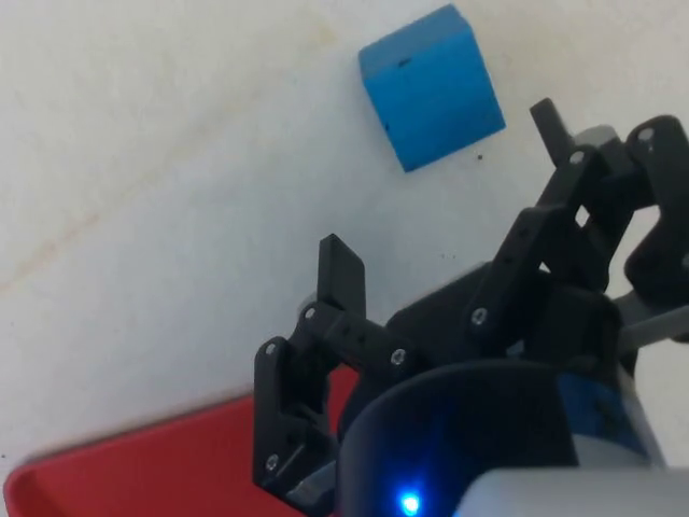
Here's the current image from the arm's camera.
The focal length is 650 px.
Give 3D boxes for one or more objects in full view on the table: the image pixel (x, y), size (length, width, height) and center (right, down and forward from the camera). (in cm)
1. blue cube: [427, 83]; [4.8, 4.7, 6.0]; [3.8, -8.0, 30.1] cm

